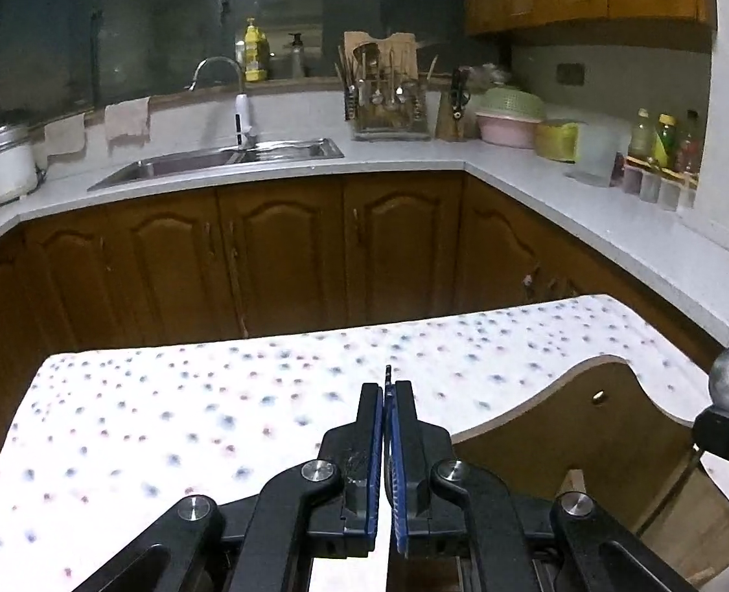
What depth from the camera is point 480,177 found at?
1.004m

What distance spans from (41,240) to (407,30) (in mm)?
1632

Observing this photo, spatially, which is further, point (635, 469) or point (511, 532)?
point (635, 469)

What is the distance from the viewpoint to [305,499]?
7.0 cm

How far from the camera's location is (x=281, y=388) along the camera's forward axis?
0.370 metres

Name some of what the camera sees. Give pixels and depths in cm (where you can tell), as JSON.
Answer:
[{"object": "holder", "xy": [588, 437], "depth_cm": 12.6}, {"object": "utensil rack", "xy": [384, 94], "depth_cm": 127.7}, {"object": "sink", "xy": [225, 162]}]

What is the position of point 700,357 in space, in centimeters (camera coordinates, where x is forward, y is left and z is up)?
(38.8, -44.5, -8.4)

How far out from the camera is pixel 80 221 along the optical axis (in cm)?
95.7

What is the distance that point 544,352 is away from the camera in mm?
405

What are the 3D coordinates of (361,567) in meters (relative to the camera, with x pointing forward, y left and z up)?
(0.216, 0.003, -0.176)

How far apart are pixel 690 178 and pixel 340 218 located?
3.047ft

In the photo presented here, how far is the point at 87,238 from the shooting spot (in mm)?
987

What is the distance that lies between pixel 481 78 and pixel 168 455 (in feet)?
5.735

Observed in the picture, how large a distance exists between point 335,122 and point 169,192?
750 millimetres

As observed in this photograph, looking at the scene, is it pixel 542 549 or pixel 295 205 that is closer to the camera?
pixel 542 549

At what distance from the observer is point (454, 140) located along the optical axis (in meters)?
1.433

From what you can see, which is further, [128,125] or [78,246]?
[128,125]

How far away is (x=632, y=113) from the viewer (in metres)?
0.965
